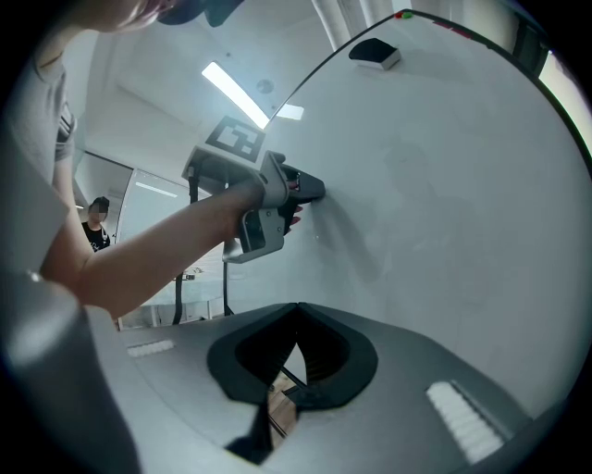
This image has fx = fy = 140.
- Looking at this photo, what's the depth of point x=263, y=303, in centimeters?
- Measured from the camera, point x=263, y=303 is 41 centimeters away.
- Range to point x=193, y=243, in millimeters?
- From the lens, point x=193, y=243 is about 127 millimeters away.
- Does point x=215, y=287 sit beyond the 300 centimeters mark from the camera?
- Nope
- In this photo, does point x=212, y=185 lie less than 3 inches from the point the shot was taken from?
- Nope
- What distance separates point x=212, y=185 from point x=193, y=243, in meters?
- The vector from point x=212, y=185 to point x=193, y=243 has a length of 0.09 meters.
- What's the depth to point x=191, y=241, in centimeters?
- From the lens, point x=191, y=241 is about 12 centimeters away.
